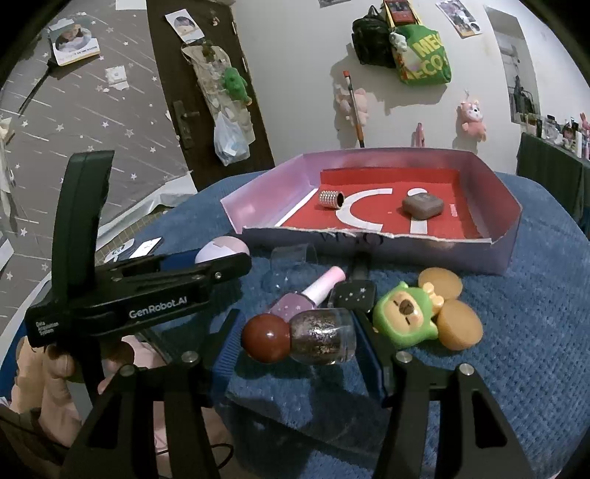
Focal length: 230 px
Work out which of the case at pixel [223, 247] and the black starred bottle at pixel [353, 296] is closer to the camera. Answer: Looks like the black starred bottle.
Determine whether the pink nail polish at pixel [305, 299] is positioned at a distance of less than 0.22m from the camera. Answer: yep
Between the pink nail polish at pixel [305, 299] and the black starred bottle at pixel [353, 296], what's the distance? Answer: It comes to 0.037m.
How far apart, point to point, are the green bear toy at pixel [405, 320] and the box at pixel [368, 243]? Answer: It comes to 0.087m.
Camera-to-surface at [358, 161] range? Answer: It's about 0.363m away.
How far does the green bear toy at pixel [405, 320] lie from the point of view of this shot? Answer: Its depth is about 0.119m.
